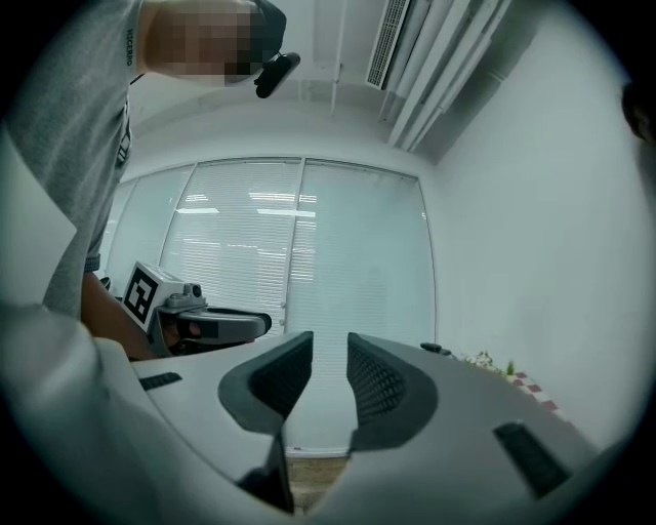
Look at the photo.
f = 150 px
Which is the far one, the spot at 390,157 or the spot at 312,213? The spot at 390,157.
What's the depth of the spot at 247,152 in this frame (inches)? Approximately 44.5 in.
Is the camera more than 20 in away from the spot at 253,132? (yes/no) Yes.
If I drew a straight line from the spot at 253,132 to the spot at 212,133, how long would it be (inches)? Approximately 21.5 in.
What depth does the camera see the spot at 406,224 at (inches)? Approximately 44.3 in.
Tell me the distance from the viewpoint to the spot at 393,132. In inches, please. Approximately 45.7 in.
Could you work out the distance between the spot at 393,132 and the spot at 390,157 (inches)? Approximately 10.1 in.
